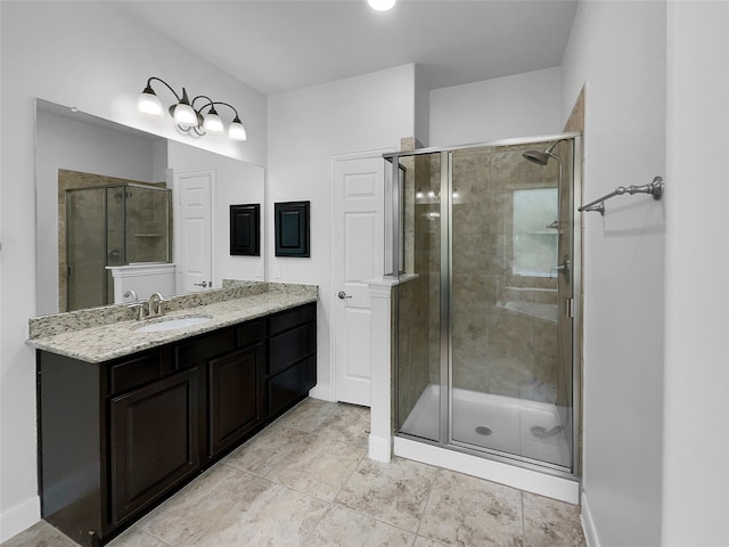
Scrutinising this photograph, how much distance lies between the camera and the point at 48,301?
1.76 m

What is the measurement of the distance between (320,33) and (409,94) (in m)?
0.79

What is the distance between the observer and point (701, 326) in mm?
817

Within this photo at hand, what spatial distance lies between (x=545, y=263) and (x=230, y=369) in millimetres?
2152

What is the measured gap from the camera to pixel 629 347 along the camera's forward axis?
1.12m

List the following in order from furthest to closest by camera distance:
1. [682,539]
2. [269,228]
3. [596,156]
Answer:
[269,228], [596,156], [682,539]

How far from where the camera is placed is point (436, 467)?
2174mm

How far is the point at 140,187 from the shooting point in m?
2.24

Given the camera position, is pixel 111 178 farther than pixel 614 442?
Yes

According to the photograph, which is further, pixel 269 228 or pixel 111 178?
pixel 269 228

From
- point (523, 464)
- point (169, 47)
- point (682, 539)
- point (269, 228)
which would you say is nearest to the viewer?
point (682, 539)

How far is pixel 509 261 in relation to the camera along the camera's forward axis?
2.35 m

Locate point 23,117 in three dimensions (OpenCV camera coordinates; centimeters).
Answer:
(-166, -76, 167)

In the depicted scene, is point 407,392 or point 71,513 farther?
point 407,392

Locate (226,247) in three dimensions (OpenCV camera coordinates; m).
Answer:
(-1.19, -0.22, 2.96)

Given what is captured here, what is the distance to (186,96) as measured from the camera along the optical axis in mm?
2352

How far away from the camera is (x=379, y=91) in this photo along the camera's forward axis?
9.24 ft

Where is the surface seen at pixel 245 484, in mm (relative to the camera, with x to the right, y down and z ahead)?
(-696, 1235, 2004)

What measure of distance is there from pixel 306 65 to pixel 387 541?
125 inches

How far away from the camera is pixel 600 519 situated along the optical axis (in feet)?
4.72

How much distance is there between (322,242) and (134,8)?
1.96m

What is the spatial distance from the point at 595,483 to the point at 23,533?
2.70m

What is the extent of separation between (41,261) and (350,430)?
2178 mm
